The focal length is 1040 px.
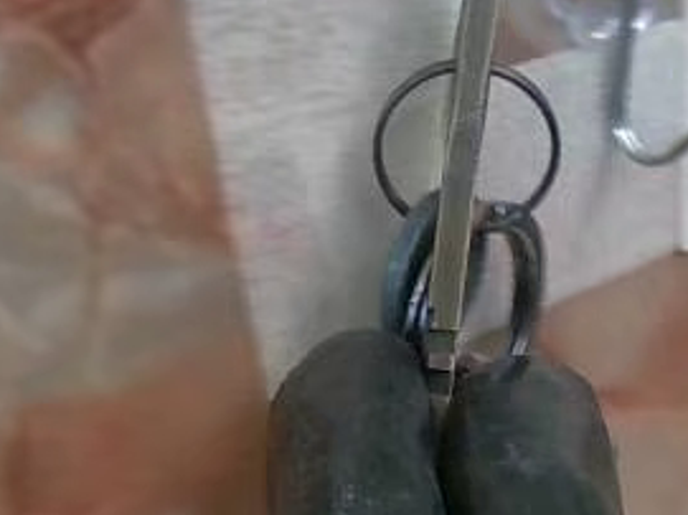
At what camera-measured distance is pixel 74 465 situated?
4.65 inches

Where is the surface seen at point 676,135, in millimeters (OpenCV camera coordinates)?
(49, -18, 153)

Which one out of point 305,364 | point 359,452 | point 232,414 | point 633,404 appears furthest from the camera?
point 633,404

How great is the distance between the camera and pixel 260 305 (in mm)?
124

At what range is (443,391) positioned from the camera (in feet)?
0.347

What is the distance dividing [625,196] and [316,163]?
0.173 feet

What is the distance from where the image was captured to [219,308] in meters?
0.122

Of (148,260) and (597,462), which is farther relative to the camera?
(148,260)

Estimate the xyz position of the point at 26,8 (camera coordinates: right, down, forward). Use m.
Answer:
(-0.030, -0.024, 0.102)

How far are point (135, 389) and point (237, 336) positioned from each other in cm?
1.4

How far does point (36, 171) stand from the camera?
4.20 inches

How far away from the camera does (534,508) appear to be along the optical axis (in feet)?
0.226

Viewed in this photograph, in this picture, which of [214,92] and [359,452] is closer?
[359,452]

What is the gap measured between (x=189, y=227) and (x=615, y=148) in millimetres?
65

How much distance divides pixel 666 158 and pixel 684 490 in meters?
0.068

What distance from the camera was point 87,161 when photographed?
109 millimetres

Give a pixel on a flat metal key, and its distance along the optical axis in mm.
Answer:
(476, 84), 119 mm

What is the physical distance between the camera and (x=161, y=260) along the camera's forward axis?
11.6 centimetres
